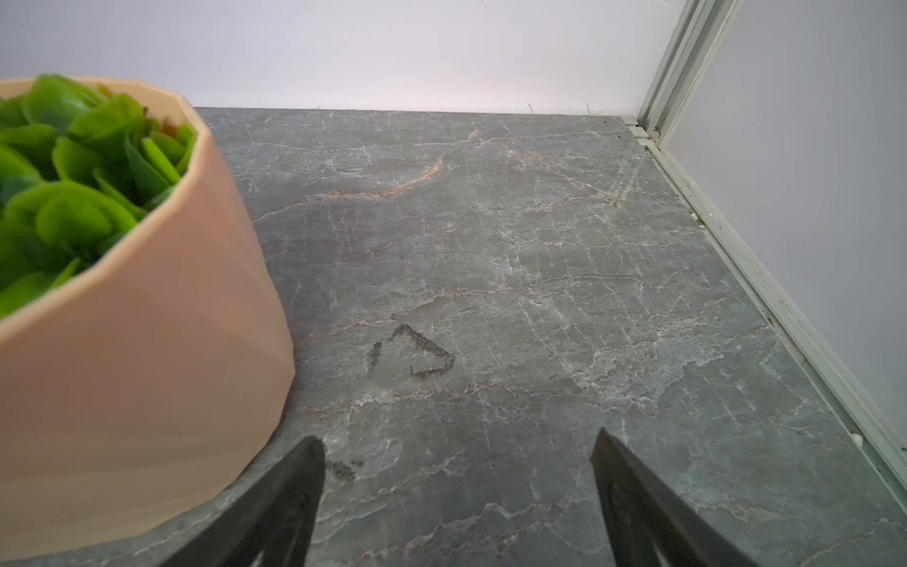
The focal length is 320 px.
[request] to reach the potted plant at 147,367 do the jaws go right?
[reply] no
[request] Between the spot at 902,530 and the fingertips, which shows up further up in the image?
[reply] the fingertips
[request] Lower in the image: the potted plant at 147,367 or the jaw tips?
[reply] the jaw tips
